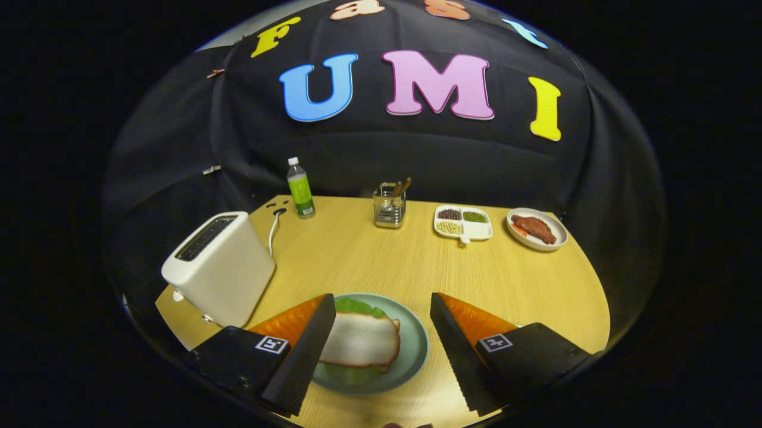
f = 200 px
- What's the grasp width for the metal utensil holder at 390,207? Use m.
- Probably around 0.085 m.
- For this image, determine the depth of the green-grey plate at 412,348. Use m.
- Maybe 0.212 m.
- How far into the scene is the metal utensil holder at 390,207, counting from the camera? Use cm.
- Depth: 50.7 cm.
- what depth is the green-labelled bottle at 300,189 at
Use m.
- The green-labelled bottle at 300,189 sits about 0.541 m away.
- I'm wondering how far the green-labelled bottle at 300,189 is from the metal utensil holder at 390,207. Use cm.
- About 27.8 cm, straight-line.
